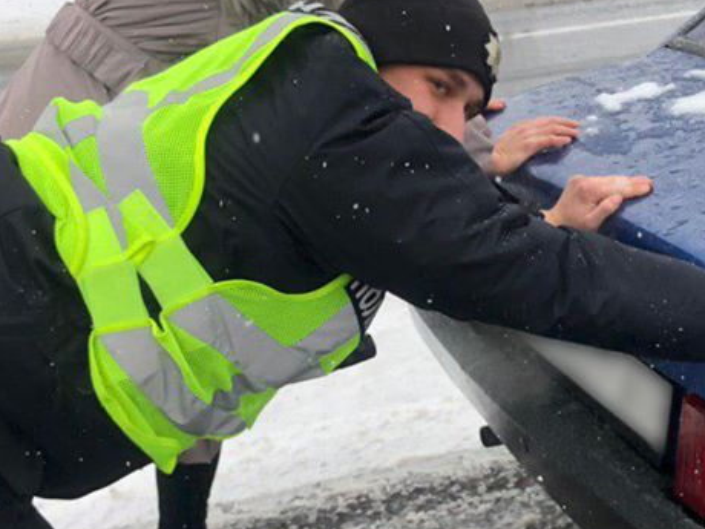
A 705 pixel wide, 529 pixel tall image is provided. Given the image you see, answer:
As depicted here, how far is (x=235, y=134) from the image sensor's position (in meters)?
1.63

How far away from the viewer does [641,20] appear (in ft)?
36.5

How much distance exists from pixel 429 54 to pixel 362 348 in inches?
25.2

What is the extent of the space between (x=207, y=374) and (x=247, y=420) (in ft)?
0.62

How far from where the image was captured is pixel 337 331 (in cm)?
178

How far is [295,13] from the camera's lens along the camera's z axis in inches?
67.3

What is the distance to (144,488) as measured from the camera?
3.60 m

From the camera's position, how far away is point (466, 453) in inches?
144

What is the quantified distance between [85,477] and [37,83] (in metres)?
0.95

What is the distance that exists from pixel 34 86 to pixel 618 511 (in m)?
1.38

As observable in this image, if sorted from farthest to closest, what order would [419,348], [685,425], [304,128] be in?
[419,348] → [685,425] → [304,128]

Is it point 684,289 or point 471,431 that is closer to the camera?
point 684,289

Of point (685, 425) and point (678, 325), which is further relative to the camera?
point (685, 425)

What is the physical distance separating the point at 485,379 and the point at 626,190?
557 mm

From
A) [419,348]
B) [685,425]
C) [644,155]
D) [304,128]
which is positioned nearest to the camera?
[304,128]

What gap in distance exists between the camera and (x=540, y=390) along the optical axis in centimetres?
250

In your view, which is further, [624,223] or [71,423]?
[624,223]

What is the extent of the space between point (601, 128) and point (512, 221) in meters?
1.05

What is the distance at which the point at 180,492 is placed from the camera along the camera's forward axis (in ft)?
9.65

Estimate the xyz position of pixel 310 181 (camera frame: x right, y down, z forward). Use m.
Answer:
(-0.05, -0.10, 1.60)

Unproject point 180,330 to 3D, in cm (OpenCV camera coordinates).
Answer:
(-22, 9, 166)

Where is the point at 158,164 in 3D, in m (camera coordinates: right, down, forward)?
(-0.25, -0.13, 1.65)

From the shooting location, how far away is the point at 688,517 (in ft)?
6.78
